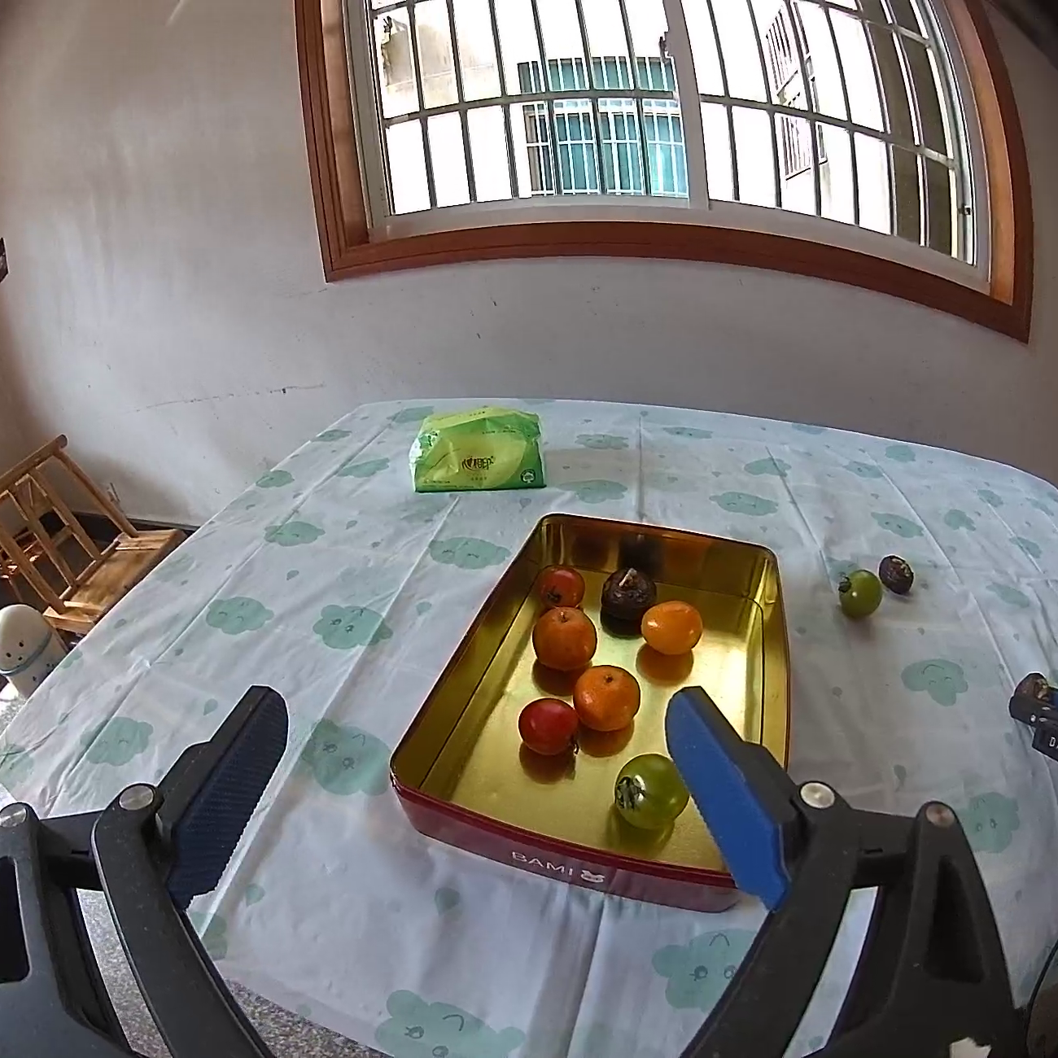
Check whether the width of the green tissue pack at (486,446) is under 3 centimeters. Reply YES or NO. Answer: NO
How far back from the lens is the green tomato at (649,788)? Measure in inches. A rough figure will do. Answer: ~8 inches
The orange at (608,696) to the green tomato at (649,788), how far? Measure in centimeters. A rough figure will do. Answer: ~6 centimeters
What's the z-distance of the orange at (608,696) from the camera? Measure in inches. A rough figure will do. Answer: ~10 inches
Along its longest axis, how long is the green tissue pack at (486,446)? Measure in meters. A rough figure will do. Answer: ~0.13 meters
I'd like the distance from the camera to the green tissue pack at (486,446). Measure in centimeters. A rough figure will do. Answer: ~49 centimeters
